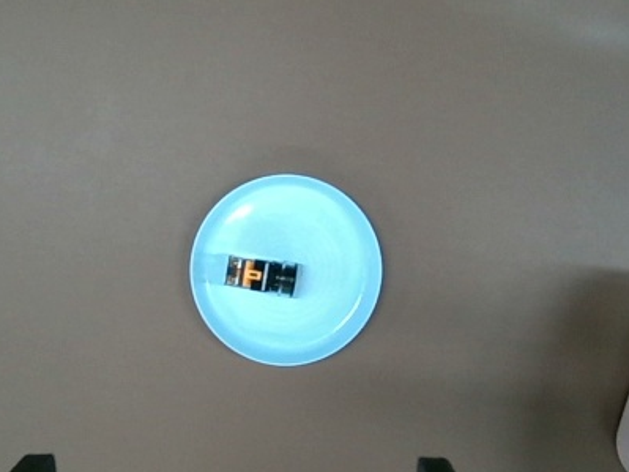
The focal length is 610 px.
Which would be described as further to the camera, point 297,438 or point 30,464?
point 297,438

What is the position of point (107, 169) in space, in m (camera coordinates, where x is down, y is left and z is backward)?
(-0.066, 0.207, -0.602)

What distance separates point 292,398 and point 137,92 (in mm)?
343

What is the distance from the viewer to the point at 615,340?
62.5cm

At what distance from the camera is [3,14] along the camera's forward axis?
59.6 cm

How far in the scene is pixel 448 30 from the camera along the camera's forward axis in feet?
2.024

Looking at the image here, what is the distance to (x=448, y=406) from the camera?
24.36 inches

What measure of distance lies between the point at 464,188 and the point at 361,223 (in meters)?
0.110

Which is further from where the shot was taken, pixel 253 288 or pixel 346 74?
pixel 346 74

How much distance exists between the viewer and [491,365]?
62.0 centimetres

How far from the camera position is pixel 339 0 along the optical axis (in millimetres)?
612

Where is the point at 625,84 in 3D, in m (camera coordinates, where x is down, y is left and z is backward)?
(-0.149, -0.305, -0.625)

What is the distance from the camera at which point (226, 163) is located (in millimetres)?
608

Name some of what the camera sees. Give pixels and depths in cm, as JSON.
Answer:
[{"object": "blue plate", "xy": [286, 341], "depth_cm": 60.5}, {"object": "orange switch", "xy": [262, 275], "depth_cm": 57.2}]

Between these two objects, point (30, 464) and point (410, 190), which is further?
point (410, 190)

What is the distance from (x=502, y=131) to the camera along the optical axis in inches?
24.40

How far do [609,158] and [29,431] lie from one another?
64.6 cm

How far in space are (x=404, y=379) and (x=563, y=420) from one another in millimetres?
166
